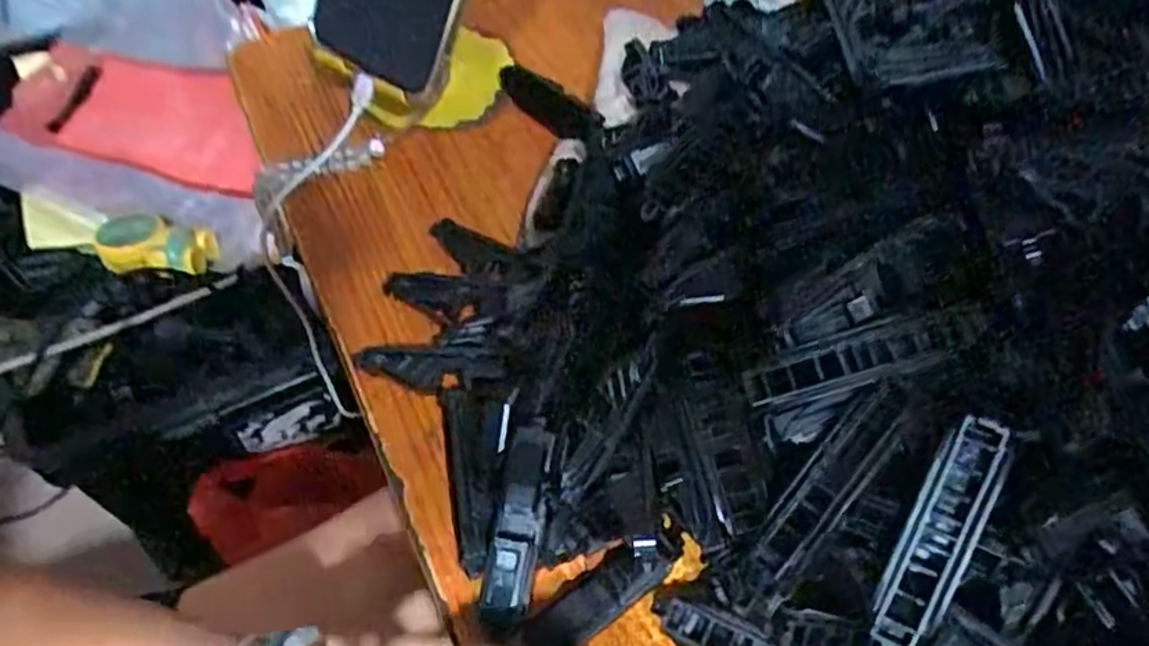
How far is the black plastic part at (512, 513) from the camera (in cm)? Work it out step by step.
Edges: (538, 420), (499, 628)
True size ≈ 8.1 cm
Size in pixels = sqrt((538 - 499)^2 + (628 - 420)^2) = 212 px
Focal length ≈ 790 px
Depth = focal length * true size / size in pixels = 790 * 8.1 / 212 = 30.2 cm
